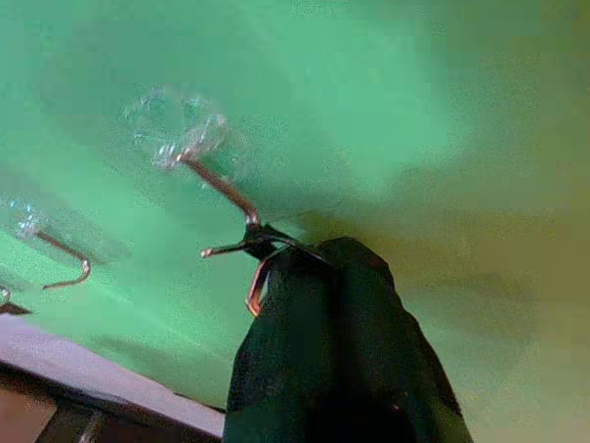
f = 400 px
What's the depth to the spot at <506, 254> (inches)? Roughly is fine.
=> Its depth is about 3in.
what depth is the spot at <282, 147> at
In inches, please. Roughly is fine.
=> It's 3in away.
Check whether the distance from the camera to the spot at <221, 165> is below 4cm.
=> No
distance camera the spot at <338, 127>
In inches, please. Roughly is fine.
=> 3in.
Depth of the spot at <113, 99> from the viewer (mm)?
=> Roughly 79mm from the viewpoint.
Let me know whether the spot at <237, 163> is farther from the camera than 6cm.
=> Yes
